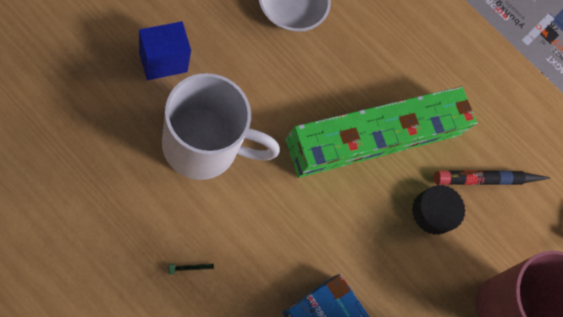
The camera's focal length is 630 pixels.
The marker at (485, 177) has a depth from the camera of 68.8 centimetres.
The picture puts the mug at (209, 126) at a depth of 65.1 centimetres.
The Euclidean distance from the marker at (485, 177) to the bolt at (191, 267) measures 32.6 centimetres.
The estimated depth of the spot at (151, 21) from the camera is 67.6 centimetres.
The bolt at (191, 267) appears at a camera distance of 60.2 centimetres.
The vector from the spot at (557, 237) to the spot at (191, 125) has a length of 41.2 centimetres.
